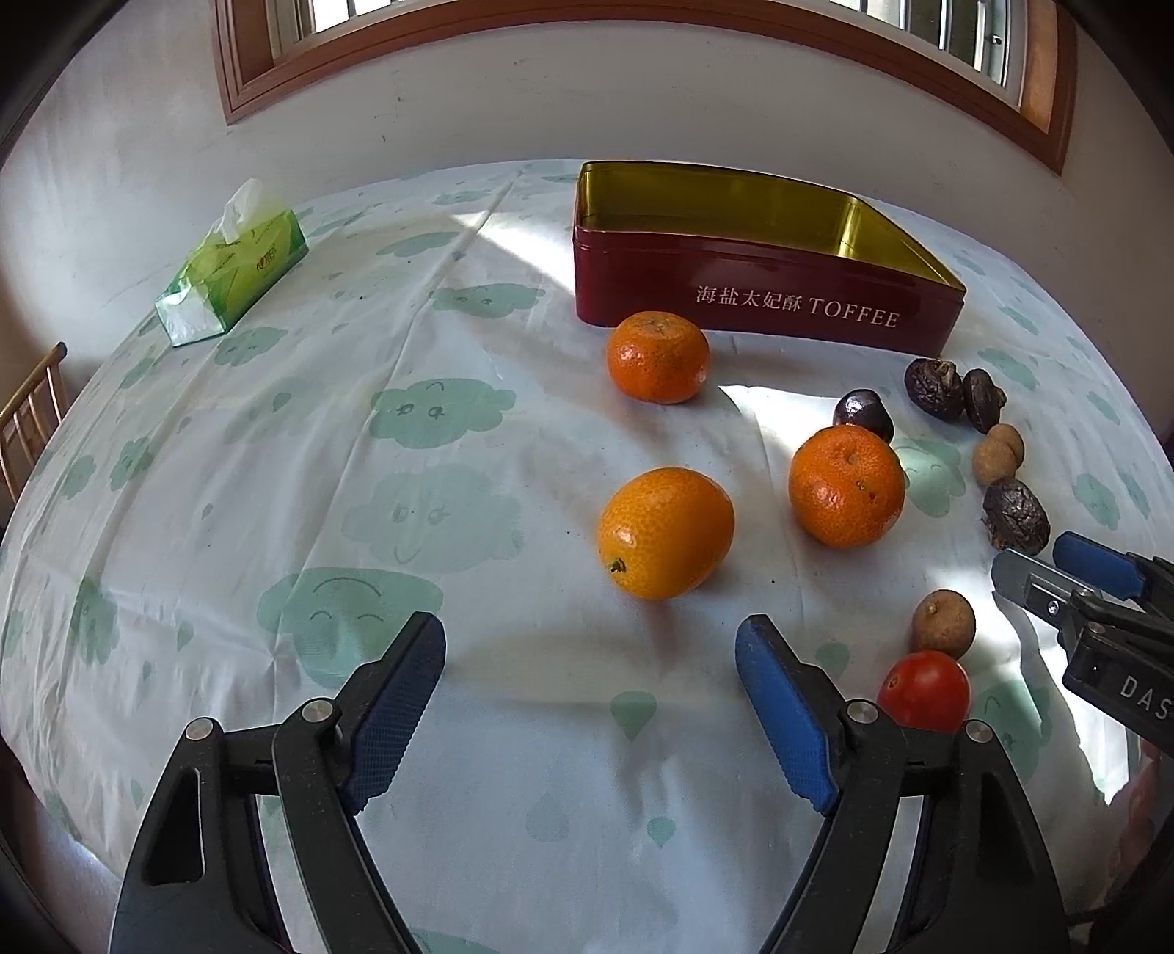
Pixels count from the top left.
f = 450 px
**Question:** If the arm was aimed at the red tomato near column 927, row 687 but stopped at the green tissue pack, on which side of its target did it miss, right or left?
**Answer:** left

**Question:** If the red tomato near column 927, row 687 tows the green tissue pack behind it, which way is the pair heading in the image, left or right?
**Answer:** right

**Question:** If the green tissue pack and the small orange near column 666, row 528 were slid sideways until both sat on one line of sight from the camera, which would be hidden behind the other, the small orange near column 666, row 528 or the green tissue pack?
**Answer:** the green tissue pack

